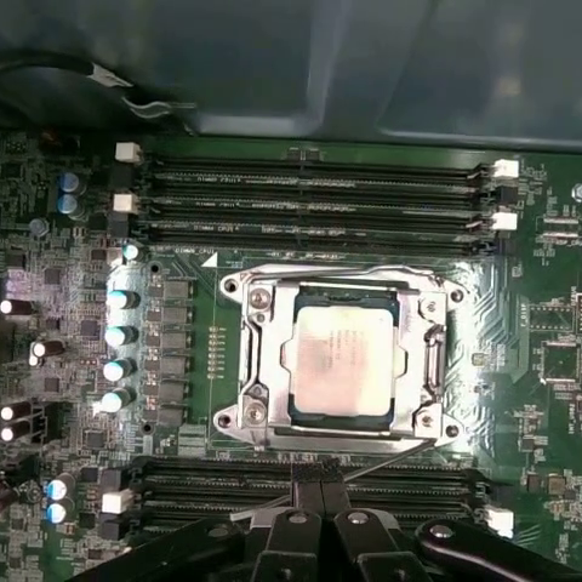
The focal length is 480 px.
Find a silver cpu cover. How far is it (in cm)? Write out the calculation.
Location: (321, 363)
Edges: (240, 354), (444, 361)
Apparent size = √((444 − 240)² + (361 − 354)²) = 204 px
Physical size ≈ 8.2 cm
Distance from the camera = focal length × physical size / apparent size = 480 × 8.2 / 204 = 19.3 cm
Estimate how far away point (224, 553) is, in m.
0.098
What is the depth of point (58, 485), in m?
0.189
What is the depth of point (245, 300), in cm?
19.5
